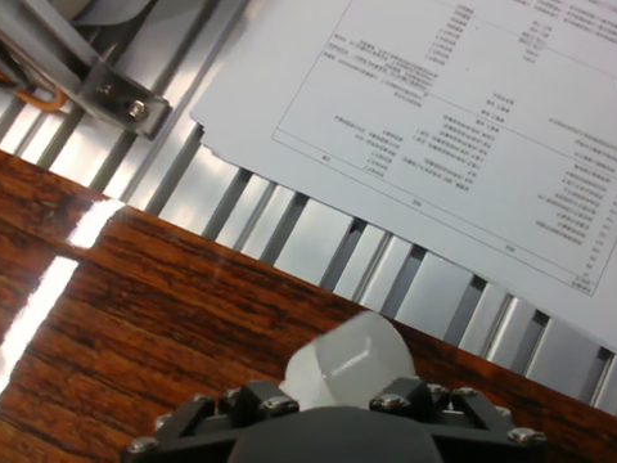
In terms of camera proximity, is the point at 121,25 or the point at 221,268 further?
the point at 121,25

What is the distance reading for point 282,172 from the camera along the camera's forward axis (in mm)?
361

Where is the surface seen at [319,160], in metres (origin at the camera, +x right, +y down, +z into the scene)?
(0.007, -0.044, 0.361)

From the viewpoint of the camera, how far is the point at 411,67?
0.369m

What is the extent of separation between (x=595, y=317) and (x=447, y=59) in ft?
0.592

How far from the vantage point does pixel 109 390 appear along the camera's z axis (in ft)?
1.128

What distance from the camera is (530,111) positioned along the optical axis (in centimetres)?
35.3

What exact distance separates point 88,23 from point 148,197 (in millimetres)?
118

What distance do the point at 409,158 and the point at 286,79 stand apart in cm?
9.6

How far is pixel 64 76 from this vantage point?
0.339 m

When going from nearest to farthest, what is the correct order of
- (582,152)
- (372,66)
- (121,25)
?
(582,152) < (372,66) < (121,25)

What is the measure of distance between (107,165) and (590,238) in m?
0.299

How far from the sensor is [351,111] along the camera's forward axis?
36.6cm

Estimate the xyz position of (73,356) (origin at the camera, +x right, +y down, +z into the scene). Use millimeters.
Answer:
(-136, 73, 351)

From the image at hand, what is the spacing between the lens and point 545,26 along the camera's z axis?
0.365 metres

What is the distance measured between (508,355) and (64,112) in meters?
0.315

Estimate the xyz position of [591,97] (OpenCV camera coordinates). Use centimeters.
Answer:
(17.6, -8.3, 35.0)

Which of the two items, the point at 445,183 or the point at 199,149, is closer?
the point at 445,183

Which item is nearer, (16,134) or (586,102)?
(586,102)

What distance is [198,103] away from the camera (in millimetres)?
380

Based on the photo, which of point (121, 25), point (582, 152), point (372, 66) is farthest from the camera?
point (121, 25)

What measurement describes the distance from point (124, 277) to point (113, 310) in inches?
0.80

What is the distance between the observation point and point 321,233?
352mm
